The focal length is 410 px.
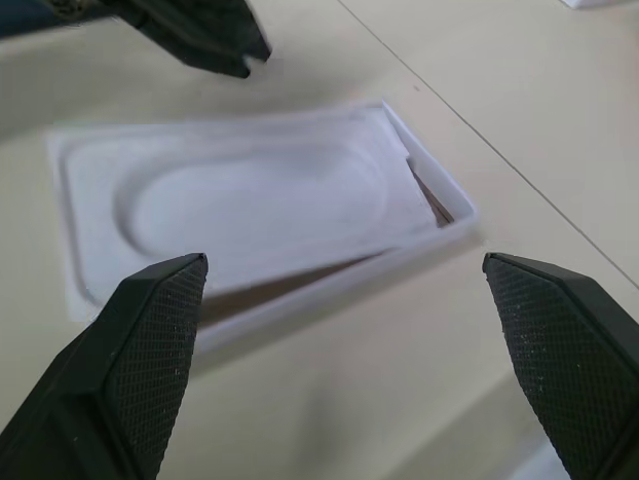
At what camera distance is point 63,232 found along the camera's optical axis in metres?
0.19

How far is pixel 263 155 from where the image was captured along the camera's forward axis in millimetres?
234

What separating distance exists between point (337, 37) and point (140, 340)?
31.6 centimetres

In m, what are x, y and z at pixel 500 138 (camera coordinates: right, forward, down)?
(0.124, 0.279, -0.070)

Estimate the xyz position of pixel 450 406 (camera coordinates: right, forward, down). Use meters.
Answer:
(0.055, 0.170, 0.070)

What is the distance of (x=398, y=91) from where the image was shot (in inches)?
11.46

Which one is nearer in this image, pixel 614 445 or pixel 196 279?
pixel 614 445

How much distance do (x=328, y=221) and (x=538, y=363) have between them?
0.472 ft

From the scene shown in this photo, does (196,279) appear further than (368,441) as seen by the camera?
No

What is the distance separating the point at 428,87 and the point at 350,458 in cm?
25.5

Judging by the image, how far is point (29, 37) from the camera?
26.2 centimetres

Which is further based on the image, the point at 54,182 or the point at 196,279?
the point at 54,182

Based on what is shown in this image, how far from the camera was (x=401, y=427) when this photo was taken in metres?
0.16

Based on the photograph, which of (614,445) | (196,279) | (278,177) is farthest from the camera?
(278,177)

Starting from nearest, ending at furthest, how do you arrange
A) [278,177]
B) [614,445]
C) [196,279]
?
[614,445], [196,279], [278,177]

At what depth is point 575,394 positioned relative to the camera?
0.07m

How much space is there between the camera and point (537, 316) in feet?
0.27

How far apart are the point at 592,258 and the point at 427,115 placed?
0.441 ft

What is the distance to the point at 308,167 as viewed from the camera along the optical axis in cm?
23.4

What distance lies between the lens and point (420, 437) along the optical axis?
0.532ft

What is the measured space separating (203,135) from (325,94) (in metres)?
0.09

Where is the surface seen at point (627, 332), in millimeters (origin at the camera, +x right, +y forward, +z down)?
(48, 64, 15)

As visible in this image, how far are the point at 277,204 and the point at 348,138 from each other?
0.231 feet
